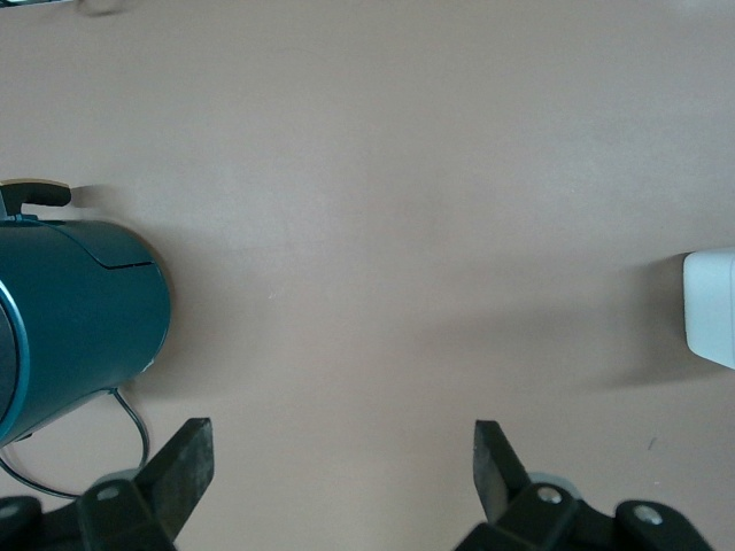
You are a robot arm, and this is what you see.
The large dark teal container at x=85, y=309 appears at a camera distance of 439 mm.
The off-center distance of the large dark teal container from the gripper centerline is 274 mm left.
Looking through the wrist camera, the vertical separation between the gripper's forward line and the large dark teal container is 9 mm up.
